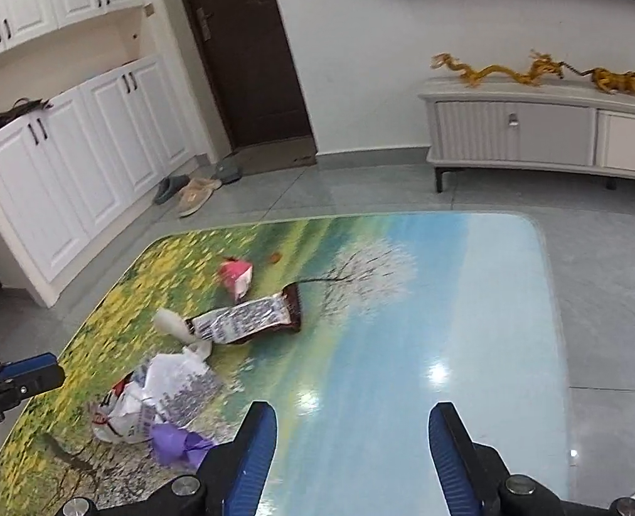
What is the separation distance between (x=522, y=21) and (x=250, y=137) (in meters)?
2.016

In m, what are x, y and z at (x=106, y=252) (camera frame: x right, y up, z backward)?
(-1.199, 0.067, -1.973)

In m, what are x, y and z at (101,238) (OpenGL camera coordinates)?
(-1.247, 0.153, -1.992)

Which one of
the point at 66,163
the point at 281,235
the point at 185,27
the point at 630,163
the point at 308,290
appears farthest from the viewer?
the point at 185,27

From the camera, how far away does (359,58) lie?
152.8 centimetres

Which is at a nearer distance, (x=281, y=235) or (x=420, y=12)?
(x=281, y=235)

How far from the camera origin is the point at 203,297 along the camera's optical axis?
439 mm

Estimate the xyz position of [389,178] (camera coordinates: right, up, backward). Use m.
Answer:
(0.311, 0.357, -1.674)

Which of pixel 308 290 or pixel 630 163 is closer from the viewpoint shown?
pixel 308 290

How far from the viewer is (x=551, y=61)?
1.112 meters

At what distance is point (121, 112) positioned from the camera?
204.1 centimetres

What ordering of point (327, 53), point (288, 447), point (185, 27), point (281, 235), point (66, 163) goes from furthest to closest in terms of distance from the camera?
point (185, 27)
point (66, 163)
point (327, 53)
point (281, 235)
point (288, 447)

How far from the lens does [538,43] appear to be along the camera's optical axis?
1.171 metres

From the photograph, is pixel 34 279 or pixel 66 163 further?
pixel 66 163

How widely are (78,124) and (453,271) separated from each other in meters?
2.182

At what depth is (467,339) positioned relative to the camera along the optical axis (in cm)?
28.6

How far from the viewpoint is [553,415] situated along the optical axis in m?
0.210

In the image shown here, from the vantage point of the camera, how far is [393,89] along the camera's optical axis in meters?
1.559

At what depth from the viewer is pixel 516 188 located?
53.44 inches

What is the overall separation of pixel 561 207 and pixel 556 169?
0.147 m

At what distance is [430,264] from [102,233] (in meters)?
2.118

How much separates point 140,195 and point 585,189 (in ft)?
7.821

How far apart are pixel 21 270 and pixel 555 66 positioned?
251.1 cm
